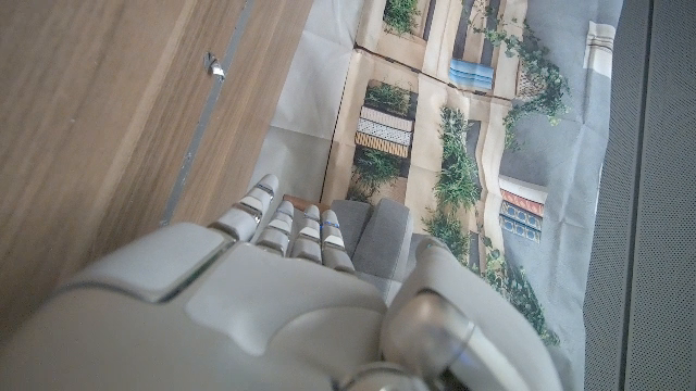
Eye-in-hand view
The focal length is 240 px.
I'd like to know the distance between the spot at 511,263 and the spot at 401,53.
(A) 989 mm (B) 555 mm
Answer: B
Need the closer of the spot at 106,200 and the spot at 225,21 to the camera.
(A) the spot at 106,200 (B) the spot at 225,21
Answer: A
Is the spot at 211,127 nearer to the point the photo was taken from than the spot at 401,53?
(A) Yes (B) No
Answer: A
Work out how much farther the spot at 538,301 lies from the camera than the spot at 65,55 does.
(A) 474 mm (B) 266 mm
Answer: A
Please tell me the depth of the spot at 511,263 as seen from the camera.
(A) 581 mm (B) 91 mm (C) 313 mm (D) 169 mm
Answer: A
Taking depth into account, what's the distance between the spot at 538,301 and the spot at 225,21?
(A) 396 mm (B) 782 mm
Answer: B
